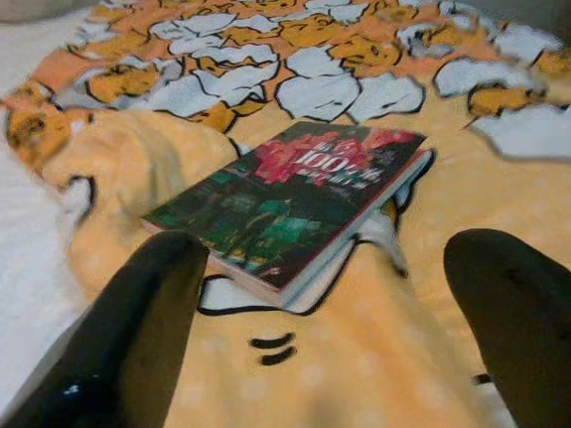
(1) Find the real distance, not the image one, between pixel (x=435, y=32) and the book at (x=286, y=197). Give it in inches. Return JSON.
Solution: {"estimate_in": 20.3}
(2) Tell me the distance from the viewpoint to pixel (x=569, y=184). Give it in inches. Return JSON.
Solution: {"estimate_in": 12.3}
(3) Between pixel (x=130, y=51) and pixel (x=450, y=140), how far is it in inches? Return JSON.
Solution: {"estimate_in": 21.4}
